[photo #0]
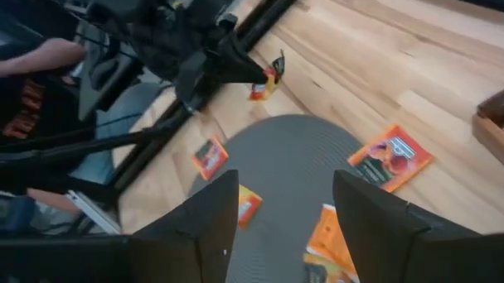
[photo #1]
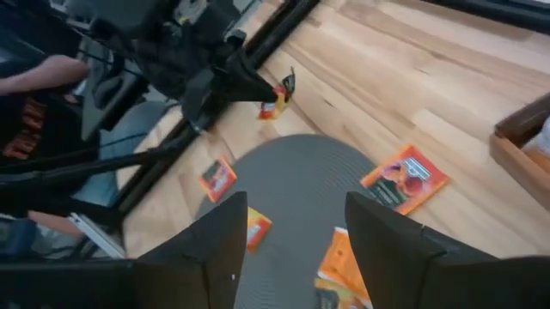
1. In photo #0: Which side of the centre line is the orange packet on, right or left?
right
